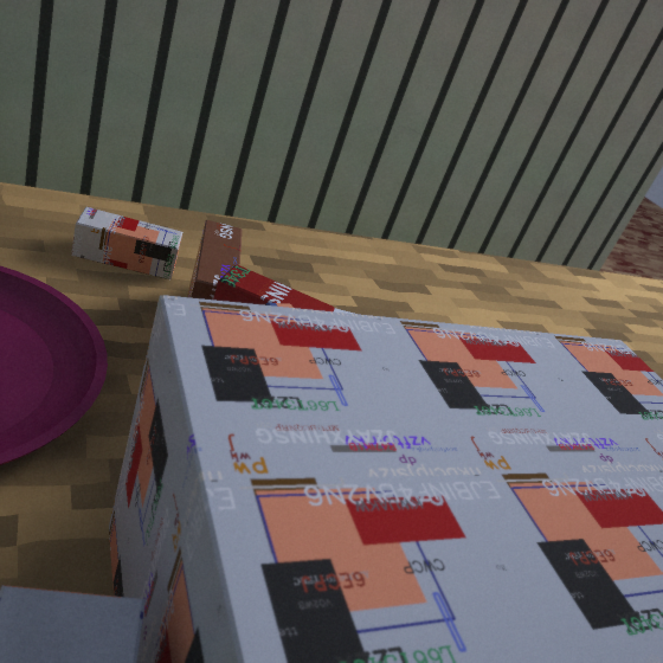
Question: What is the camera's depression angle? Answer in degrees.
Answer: 31 degrees

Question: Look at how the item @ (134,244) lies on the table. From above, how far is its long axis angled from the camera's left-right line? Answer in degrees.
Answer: 4 degrees

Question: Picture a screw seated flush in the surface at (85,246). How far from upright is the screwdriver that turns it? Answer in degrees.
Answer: 90 degrees

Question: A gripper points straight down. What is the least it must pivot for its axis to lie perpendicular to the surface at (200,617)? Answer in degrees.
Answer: 90 degrees

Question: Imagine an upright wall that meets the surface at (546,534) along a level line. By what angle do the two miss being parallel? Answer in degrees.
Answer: 90 degrees

